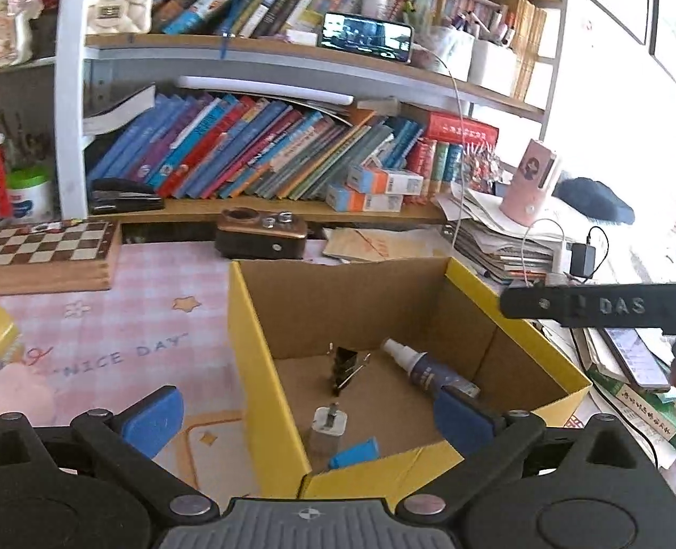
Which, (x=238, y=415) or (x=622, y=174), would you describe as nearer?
(x=238, y=415)

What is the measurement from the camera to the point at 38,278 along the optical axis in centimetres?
40.6

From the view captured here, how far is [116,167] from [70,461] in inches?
25.76

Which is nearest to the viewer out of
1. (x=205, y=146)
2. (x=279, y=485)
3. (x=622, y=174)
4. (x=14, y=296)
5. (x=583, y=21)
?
(x=279, y=485)

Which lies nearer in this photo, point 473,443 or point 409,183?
point 473,443

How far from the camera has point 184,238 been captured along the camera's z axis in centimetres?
64.9

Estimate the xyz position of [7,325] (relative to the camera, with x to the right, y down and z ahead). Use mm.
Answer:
(-301, 43, 269)

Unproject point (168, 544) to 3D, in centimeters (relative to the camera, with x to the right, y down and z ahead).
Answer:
(-2.5, 4.0, 4.5)

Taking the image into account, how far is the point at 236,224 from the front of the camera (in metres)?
0.567

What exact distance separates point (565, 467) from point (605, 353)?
505 mm

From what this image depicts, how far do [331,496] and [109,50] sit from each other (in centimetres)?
71.9

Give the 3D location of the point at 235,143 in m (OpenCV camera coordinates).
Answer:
(-0.177, -0.234, 0.662)

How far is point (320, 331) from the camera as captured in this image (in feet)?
1.329

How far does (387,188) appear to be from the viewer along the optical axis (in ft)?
2.480

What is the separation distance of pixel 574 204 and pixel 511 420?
141.9cm

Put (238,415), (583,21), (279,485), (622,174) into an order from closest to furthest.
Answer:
(279,485) → (238,415) → (583,21) → (622,174)

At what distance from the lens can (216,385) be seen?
358mm

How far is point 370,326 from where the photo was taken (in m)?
0.427

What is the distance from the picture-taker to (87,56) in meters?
0.455

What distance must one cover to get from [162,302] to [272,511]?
45.4 cm

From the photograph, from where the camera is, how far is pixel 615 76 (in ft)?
3.875

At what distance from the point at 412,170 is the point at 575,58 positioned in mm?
935
